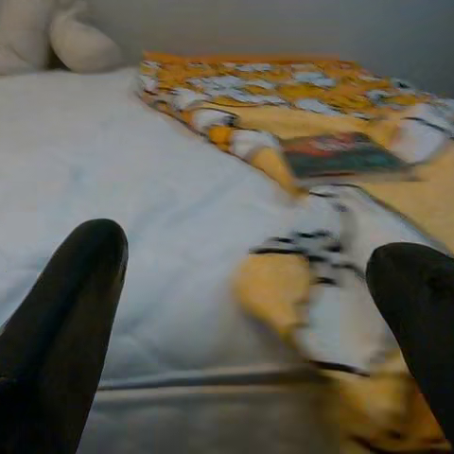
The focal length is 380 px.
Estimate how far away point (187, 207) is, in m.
0.455
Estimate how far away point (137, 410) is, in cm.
34.2
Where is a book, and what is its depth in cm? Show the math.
Pixel: (326, 158)
Edges: (287, 162), (392, 153)
Apparent span = sqrt((392 - 287)**2 + (162 - 153)**2) = 105 px
Real span ~ 13.3 cm
Distance from the camera = focal length * real span / apparent span = 380 * 13.3 / 105 = 48.1 cm
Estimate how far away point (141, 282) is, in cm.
36.0
